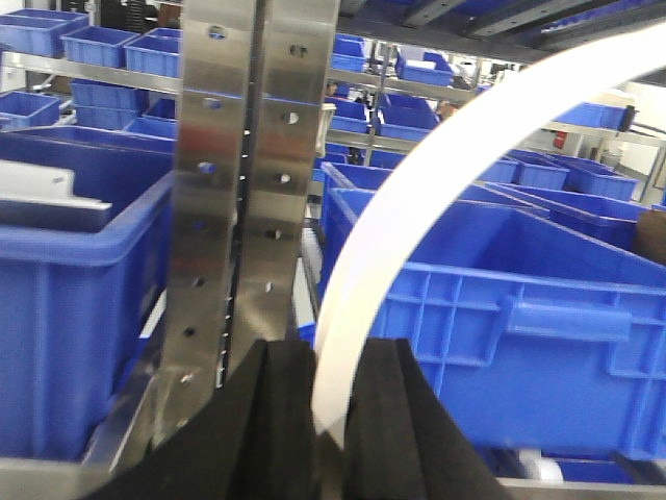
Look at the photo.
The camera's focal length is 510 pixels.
(1) What's the depth to the point at <475, 284>? No need to be exact.
Solution: 41 cm.
(2) How far do you reckon the point at <63, 274> is from the point at <475, 284>? No need to be exact.
Solution: roughly 30 cm
(3) Answer this for the image: the point at <417, 239> closer to the camera than the point at <76, 228>? (yes/no)
Solution: yes
(4) I need to know if the point at <609, 350> is closer than 25 cm to the camera. (yes/no)
Solution: no
(5) Which is nearer in depth, the point at <63, 274> or the point at <476, 292>?
Solution: The point at <63, 274>, I think.
(6) What's the z-distance of the point at <34, 403> from the camera? No need to be exact.
Solution: 36 cm.
(7) How far does the point at <34, 403> sit from the point at <609, 350>? No need to be exact.
Solution: Roughly 45 cm.
